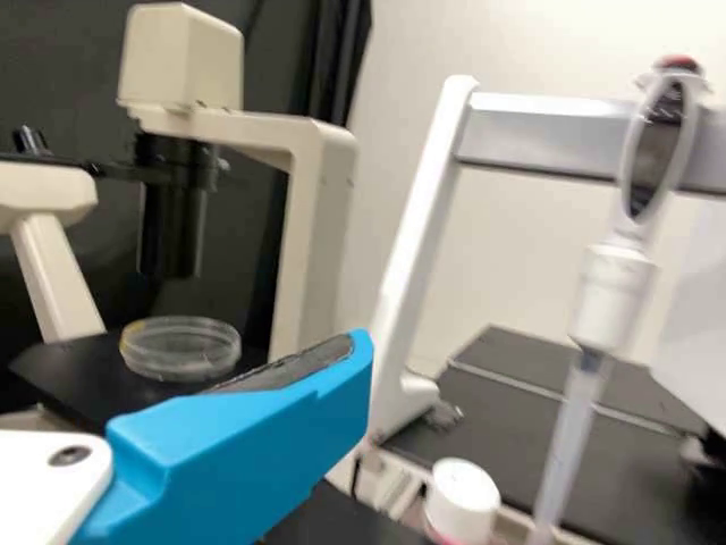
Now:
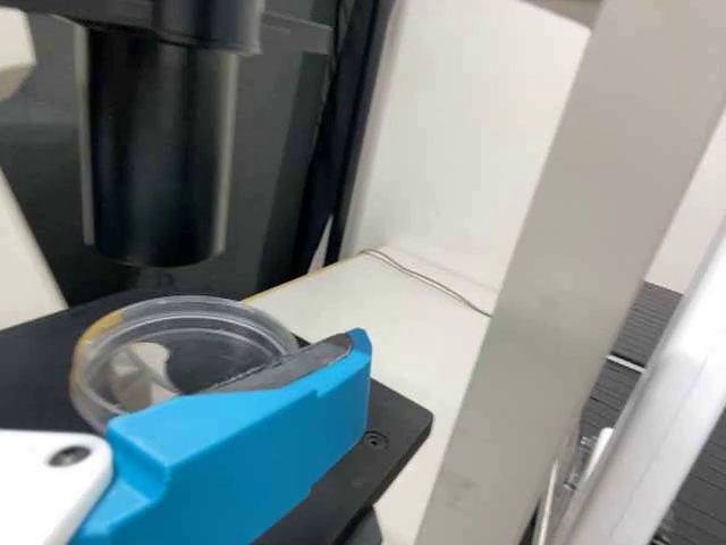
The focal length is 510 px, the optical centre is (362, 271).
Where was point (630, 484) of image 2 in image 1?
[378, 362]
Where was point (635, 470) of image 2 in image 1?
[379, 355]
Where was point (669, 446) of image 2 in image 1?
[390, 340]
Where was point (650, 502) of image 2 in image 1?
[385, 368]
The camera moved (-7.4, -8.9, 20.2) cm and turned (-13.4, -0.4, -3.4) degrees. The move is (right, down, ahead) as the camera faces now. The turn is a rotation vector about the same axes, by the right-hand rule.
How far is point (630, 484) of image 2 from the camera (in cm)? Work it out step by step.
In image 1: (378, 362)
Lens distortion: small
Corrected for the turn = (378, 362) rotated by (13.4, 0.4, 3.4) degrees = (379, 243)
Disparity in x = 379 - 630 = -251 px
Pixels from centre = 379 - 362 = 17 px
Depth = (focal length * move right - pixels from centre * move ahead) / disparity = (510 * (-7.4) - 17 * 20.2) / (-251) = (-3774 - 343.4) / (-251) = -4117.4 / (-251) = 16.4 cm
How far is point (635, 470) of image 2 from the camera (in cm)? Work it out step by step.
In image 1: (379, 355)
Lens distortion: small
Corrected for the turn = (379, 355) rotated by (13.4, 0.4, 3.4) degrees = (381, 236)
Disparity in x = 381 - 635 = -254 px
Pixels from centre = 381 - 362 = 19 px
Depth = (focal length * move right - pixels from centre * move ahead) / disparity = (510 * (-7.4) - 19 * 20.2) / (-254) = (-3774 - 383.8) / (-254) = -4157.8 / (-254) = 16.4 cm
